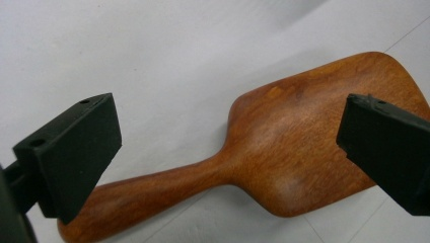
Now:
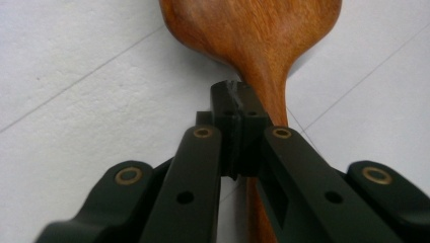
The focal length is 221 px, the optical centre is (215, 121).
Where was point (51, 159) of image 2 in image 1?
out of view
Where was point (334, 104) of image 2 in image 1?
[355, 231]
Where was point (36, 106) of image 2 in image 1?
out of view
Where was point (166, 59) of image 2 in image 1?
[230, 201]
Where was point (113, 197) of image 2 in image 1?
on the gripper
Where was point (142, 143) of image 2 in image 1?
out of view
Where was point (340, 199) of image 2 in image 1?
on the gripper
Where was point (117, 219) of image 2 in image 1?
on the gripper
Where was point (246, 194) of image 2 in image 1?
out of view
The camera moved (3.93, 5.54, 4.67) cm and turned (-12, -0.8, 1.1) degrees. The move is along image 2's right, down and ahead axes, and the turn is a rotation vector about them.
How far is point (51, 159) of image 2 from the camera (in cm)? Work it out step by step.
Match in image 1: out of view, so can't triangulate
Depth ≈ 10.5 cm
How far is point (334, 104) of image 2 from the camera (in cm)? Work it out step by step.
Match in image 1: (355, 231)
Lens distortion: small
Corrected for the turn = (355, 231) rotated by (12, 0.8, -1.1) degrees = (350, 176)
Disparity in y = 176 - 104 = 72 px
Pixels from centre = 176 - 121 = 55 px
Depth = (focal length × move down - pixels from centre × move ahead) / disparity = (221 × 5.54 - 55 × 4.67) / 72 = (1224.34 - 256.85) / 72 = 967.49 / 72 = 13.4 cm
